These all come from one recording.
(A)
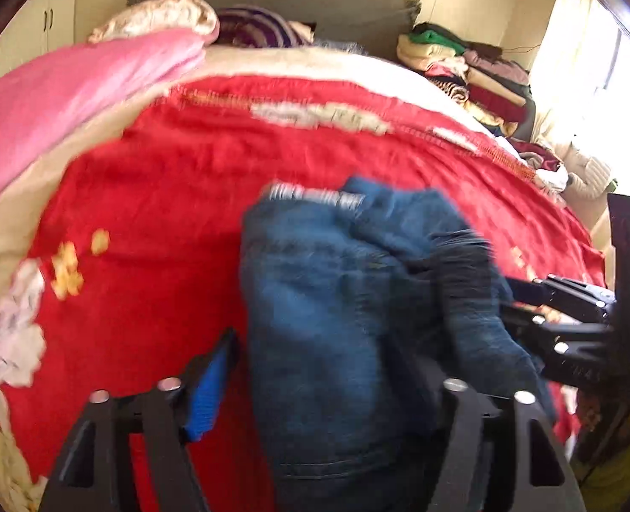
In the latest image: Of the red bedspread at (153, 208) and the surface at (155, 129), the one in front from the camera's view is the red bedspread at (153, 208).
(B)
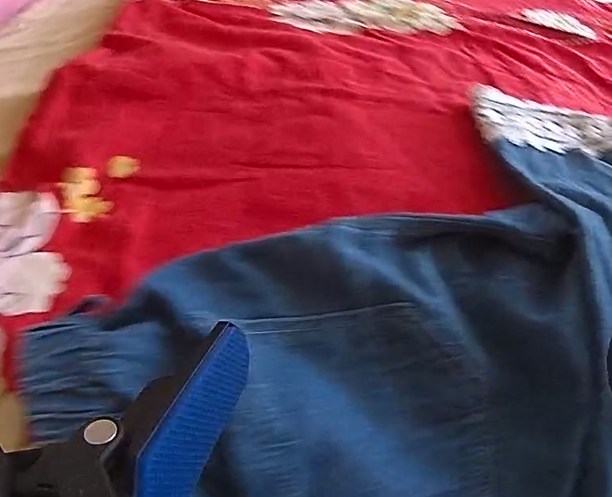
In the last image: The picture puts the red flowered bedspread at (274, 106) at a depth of 343 mm.
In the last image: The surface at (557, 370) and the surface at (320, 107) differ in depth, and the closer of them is the surface at (557, 370).
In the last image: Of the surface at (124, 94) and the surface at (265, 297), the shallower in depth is the surface at (265, 297).
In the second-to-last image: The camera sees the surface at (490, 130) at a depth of 1278 mm.
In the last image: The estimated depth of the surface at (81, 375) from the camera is 161 mm.
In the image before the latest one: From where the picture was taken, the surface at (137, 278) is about 134 mm away.
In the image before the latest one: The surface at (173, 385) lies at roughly 69 mm from the camera.
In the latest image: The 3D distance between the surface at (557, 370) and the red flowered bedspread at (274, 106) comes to 256 mm.
